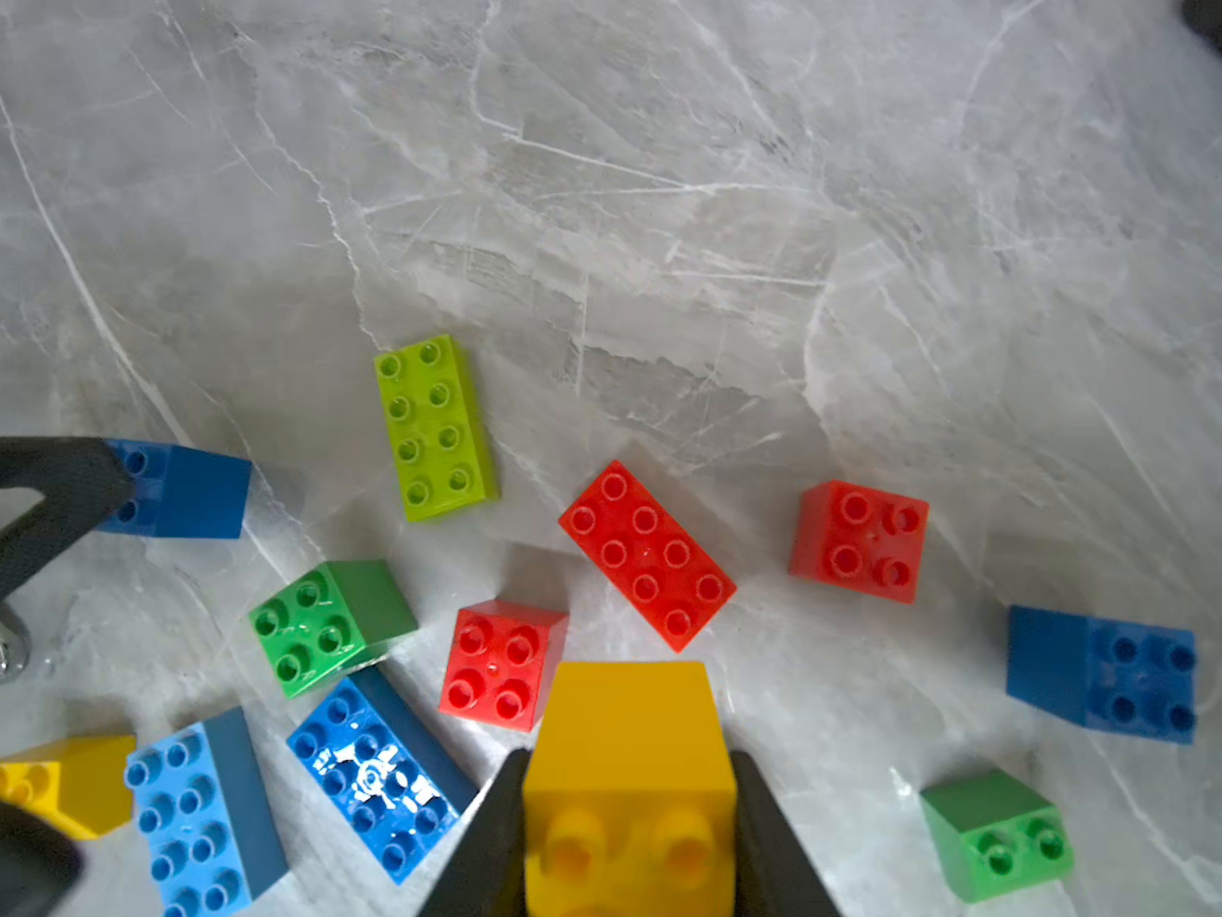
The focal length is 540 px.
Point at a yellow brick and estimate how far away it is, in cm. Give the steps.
Pixel: (629, 794)
Endpoints: (525, 809), (735, 809)
Apparent size = 735 - 525 = 210 px
Actual size ≈ 3.1 cm
Depth = focal length · actual size / apparent size = 540 · 3.1 / 210 = 8.0 cm
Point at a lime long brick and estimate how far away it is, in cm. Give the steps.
Pixel: (438, 439)
Endpoints: (417, 343), (453, 510)
Apparent size = √((453 - 417)² + (510 - 343)²) = 171 px
Actual size ≈ 6.2 cm
Depth = focal length · actual size / apparent size = 540 · 6.2 / 171 = 19.6 cm
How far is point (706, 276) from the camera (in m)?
0.23
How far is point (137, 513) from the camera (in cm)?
18.5
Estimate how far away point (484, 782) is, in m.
0.21
